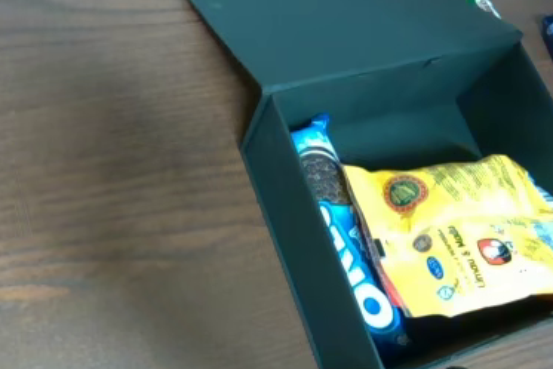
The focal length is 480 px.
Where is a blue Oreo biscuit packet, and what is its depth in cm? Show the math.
Pixel: (312, 138)
Edge pixels: (309, 125), (393, 351)
Span in the image = sqrt((393 - 309)^2 + (351 - 125)^2) = 241 px
True span ≈ 15.7 cm
Distance = focal length * true span / span in the image = 480 * 15.7 / 241 = 31.3 cm
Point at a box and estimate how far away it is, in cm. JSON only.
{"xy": [361, 43], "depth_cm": 33.2}
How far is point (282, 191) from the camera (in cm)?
32.2
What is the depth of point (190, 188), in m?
0.35
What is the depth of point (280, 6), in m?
0.37
